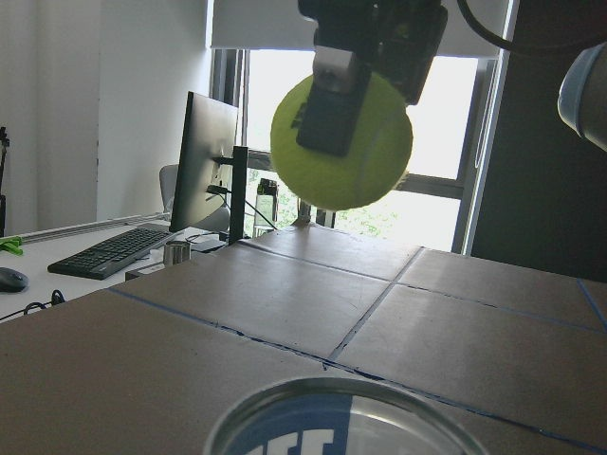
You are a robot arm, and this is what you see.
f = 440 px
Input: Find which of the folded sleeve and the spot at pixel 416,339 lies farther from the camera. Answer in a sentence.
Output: The camera can't see the folded sleeve from here.
